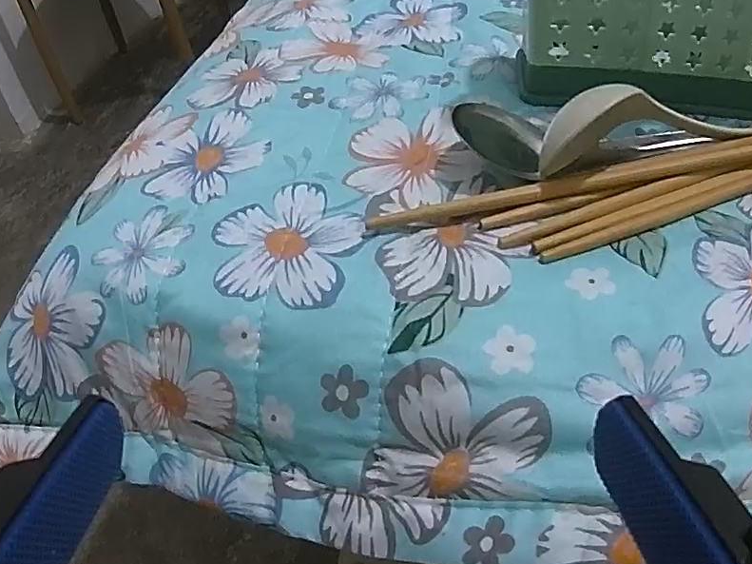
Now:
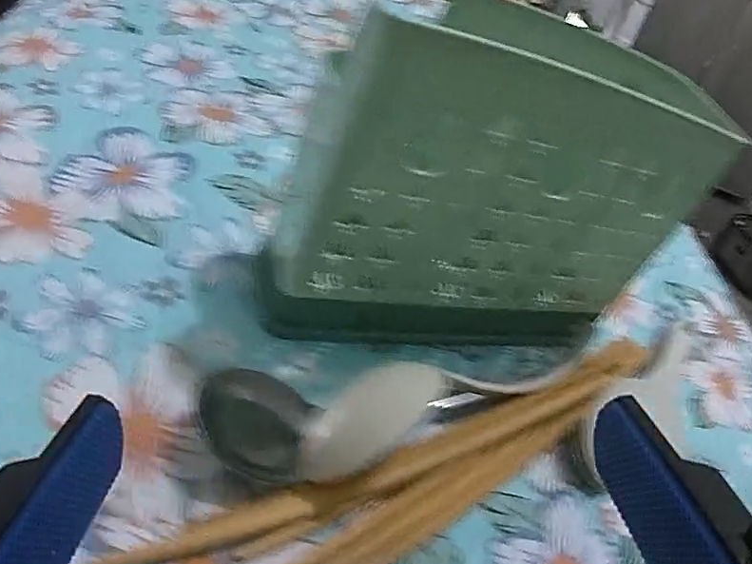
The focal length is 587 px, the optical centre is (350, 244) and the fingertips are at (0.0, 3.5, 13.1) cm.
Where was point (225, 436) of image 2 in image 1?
[479, 150]
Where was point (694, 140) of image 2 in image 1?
out of view
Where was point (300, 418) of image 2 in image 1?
[535, 139]
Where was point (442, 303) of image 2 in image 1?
[659, 70]
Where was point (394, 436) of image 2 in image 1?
[603, 141]
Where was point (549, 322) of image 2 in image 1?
out of view
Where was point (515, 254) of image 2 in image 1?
[706, 19]
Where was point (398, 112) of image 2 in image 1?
out of view
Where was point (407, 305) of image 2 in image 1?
[631, 72]
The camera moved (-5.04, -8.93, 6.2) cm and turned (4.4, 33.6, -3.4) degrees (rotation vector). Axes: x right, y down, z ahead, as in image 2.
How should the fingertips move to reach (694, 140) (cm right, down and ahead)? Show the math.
Same point in image 1: out of view, so can't triangulate
Estimated depth ≈ 21.3 cm
Right of the camera ≈ 14.4 cm
Down from the camera ≈ -4.4 cm
From the fingertips = (right, down, depth) - fingertips = (14.4, -4.4, 21.3) - (0.0, 3.5, 13.1) = (14.4, -7.9, 8.2) cm
Would closing now pinch that exact spot? no
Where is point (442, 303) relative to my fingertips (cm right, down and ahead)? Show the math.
Same point in image 1: (659, 70)
Lens distortion: too large to triangulate
Estimated depth ≈ 25.5 cm
Right of the camera = (x - centre x) * depth / focal length = (442 - 350) * 25.5 / 587 = 4.0 cm
Down from the camera = (y - centre y) * depth / focal length = (303 - 244) * 25.5 / 587 = 2.6 cm
From the fingertips = (right, down, depth) - fingertips = (4.0, 2.6, 25.5) - (0.0, 3.5, 13.1) = (4.0, -0.9, 12.4) cm
Would closing now pinch that exact spot? no
